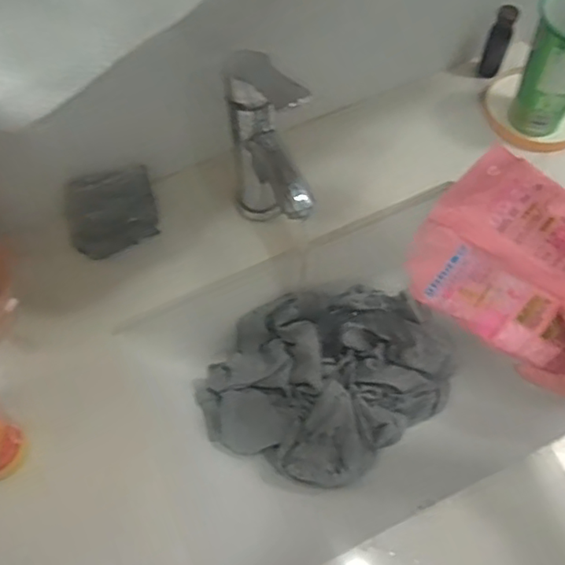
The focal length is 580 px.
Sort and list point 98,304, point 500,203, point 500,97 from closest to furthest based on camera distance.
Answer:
1. point 500,203
2. point 98,304
3. point 500,97

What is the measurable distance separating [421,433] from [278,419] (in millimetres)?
155

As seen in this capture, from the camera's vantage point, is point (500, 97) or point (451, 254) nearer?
point (451, 254)

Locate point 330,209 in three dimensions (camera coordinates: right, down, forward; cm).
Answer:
(5.2, -8.0, 63.7)

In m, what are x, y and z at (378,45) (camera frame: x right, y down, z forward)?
(0.107, -0.263, 0.645)

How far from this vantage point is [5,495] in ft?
1.626

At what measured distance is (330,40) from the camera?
0.628m

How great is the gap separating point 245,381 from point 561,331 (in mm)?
334

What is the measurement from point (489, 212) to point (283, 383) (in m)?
0.314

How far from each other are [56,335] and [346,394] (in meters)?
0.302

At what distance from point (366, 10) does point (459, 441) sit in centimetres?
46.0

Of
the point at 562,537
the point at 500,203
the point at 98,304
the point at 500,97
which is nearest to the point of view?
the point at 500,203

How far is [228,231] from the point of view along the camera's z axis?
614 mm

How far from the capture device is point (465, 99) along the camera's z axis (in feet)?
2.221

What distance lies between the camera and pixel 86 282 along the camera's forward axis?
58.7 cm

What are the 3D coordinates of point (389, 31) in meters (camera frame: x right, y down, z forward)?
(0.118, -0.276, 0.640)

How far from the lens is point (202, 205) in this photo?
2.041 feet

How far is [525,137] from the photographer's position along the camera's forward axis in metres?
0.660

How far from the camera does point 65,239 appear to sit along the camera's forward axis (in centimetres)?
58.8

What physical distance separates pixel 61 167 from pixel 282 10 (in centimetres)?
27.3

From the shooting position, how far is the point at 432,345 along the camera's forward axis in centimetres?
64.5

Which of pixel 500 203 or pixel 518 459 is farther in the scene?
pixel 518 459

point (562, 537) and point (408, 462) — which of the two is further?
point (408, 462)
